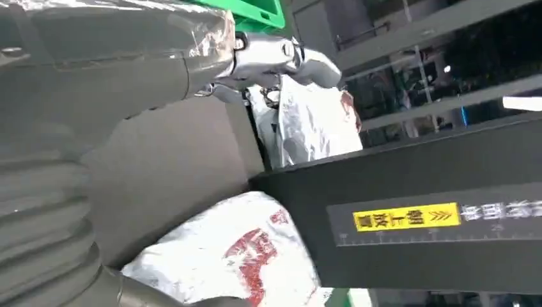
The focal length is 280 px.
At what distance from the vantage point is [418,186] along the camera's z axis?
0.911 ft

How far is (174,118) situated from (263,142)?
0.604ft

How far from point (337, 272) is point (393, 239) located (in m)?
0.084

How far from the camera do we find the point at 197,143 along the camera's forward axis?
0.309 m

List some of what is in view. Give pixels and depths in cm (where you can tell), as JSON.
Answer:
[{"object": "parcel", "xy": [237, 256]}, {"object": "post", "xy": [409, 217], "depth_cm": 28.8}]

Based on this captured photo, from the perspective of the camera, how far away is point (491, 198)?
0.822 ft

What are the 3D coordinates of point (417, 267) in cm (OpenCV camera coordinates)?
(15.7, 12.0, 29.4)

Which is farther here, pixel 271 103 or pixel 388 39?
pixel 388 39

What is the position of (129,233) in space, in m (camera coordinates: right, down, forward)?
(-0.113, 0.063, 0.222)

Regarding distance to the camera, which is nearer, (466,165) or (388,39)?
(466,165)

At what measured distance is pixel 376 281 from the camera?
0.319m

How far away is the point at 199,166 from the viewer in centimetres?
30.4

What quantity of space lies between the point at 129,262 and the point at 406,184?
26.5 centimetres

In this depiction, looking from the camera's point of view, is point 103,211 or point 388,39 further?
point 388,39

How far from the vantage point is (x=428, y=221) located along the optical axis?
0.280 metres

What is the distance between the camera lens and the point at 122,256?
21.4cm

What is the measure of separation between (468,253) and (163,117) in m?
0.328

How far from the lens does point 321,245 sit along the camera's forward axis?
0.344 m
